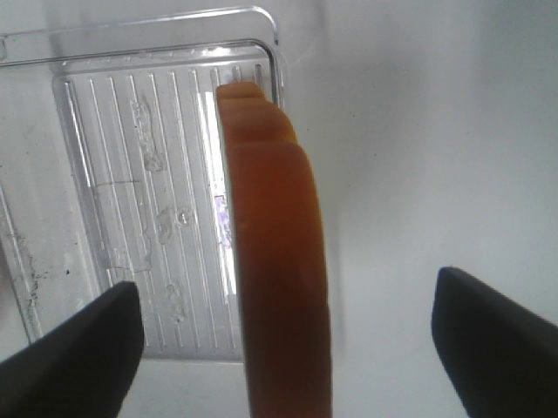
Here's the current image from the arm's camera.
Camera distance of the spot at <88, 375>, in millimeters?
91 mm from the camera.
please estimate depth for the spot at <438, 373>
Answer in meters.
Somewhere near 0.245 m.
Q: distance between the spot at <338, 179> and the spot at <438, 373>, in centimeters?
~12.5 cm
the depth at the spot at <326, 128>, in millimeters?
Its depth is about 212 mm.
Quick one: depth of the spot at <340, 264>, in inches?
Roughly 9.2 in.
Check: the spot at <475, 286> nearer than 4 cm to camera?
no
